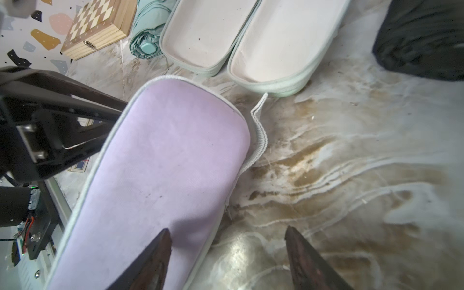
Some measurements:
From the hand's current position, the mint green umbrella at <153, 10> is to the left.
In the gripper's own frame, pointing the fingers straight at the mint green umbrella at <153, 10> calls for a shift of 104 millimetres to the left and 141 millimetres up.
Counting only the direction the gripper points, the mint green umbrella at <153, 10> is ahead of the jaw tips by 210 millimetres.
